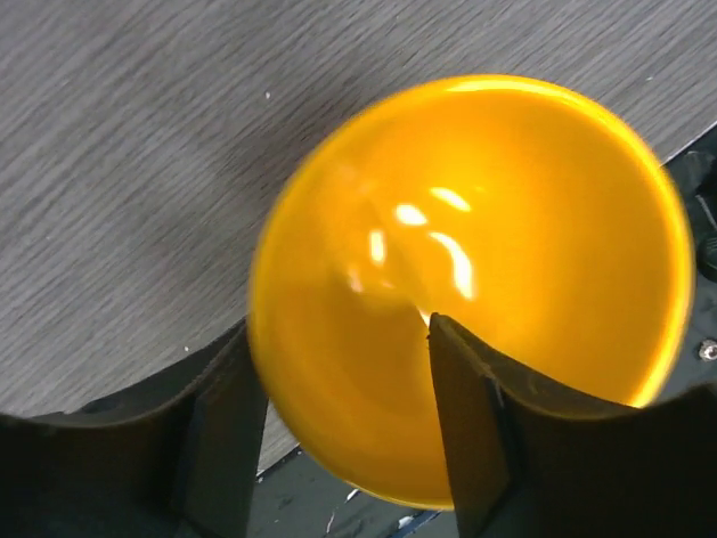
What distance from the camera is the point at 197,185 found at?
15.1 cm

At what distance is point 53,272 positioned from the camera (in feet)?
0.49

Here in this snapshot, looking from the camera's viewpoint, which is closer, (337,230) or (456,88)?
(456,88)

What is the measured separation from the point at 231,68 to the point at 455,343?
4.35 inches

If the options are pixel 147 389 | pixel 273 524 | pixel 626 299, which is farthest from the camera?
pixel 273 524

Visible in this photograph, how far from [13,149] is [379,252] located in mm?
121

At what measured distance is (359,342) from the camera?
144mm

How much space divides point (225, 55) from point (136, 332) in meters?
0.10

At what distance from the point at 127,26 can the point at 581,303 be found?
0.17 meters

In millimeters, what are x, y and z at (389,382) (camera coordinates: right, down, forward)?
(10, 37, 145)

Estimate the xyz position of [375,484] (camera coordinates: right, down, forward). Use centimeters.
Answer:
(0.5, 5.8, 11.9)

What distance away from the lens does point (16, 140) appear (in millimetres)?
141

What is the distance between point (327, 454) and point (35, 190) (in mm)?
125

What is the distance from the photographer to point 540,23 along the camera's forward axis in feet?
0.50

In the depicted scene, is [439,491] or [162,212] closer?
[439,491]

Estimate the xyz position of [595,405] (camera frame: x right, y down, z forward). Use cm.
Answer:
(4.0, 2.3, 7.4)

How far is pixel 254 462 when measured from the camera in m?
0.12

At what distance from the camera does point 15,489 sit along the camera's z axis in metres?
0.04

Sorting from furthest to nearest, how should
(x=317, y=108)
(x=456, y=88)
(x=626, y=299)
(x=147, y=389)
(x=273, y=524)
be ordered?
(x=273, y=524), (x=317, y=108), (x=626, y=299), (x=456, y=88), (x=147, y=389)

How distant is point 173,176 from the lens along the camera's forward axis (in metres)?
0.15

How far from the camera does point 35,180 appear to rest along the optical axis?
5.66 inches

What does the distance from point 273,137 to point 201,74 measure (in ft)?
0.10
